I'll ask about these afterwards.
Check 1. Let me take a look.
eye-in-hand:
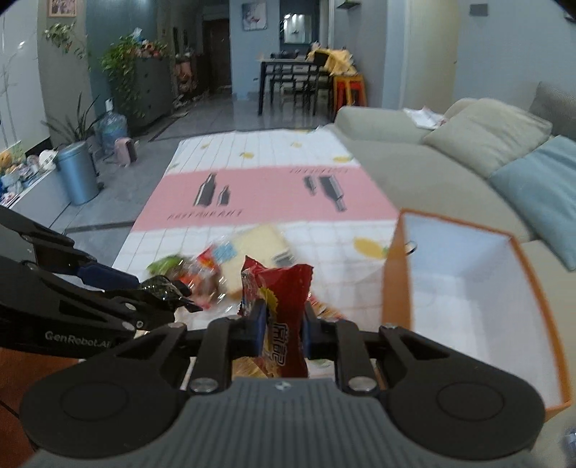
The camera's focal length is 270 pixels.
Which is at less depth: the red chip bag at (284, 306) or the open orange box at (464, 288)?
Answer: red chip bag
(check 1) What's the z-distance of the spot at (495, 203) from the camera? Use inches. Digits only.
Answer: 23.7
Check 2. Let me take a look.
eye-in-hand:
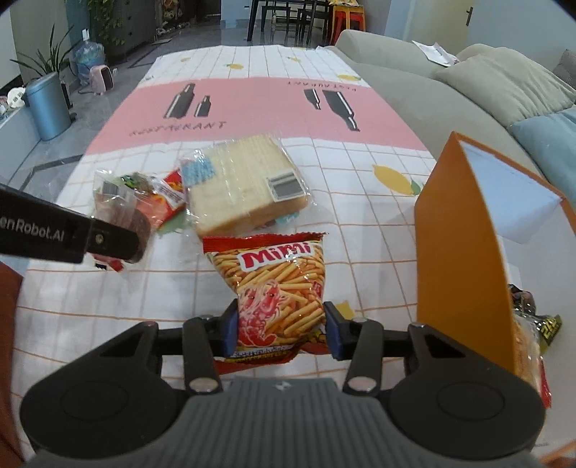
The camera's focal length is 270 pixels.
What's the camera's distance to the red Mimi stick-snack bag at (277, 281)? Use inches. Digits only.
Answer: 5.1
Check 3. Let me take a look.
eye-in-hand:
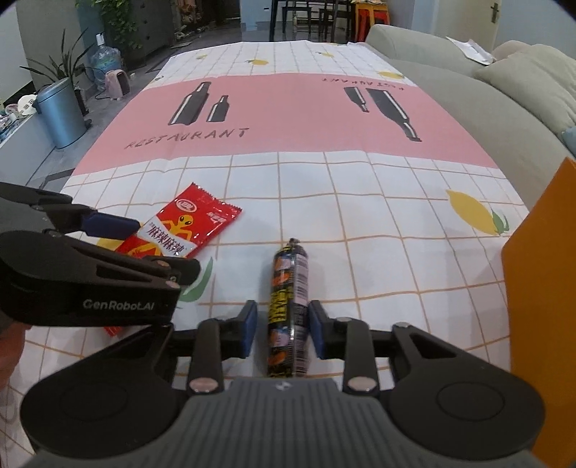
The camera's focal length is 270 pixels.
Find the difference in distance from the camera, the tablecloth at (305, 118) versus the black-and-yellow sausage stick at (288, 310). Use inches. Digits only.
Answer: 7.5
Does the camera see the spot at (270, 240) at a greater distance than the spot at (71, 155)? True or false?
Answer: false
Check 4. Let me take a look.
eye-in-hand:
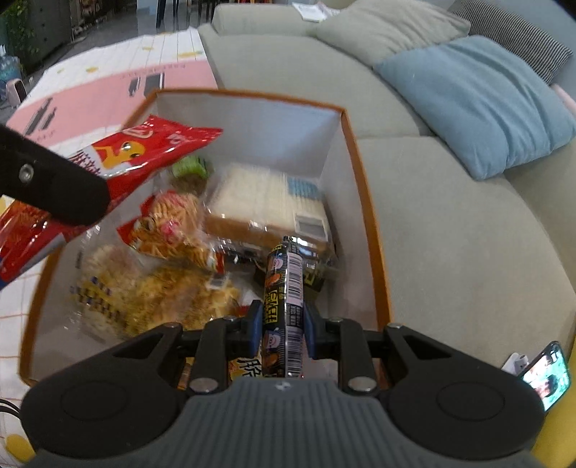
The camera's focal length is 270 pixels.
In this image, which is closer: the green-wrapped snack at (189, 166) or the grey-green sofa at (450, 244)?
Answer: green-wrapped snack
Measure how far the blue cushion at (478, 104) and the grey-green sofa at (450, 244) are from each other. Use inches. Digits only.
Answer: 13.5
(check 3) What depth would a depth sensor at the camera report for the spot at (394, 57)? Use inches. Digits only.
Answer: 26.6
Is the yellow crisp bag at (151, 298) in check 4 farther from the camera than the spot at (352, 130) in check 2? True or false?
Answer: false
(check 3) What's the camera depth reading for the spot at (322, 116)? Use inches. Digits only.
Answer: 13.0
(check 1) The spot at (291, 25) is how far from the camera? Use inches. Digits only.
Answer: 147.5
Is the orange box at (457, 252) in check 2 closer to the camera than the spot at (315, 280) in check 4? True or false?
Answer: true
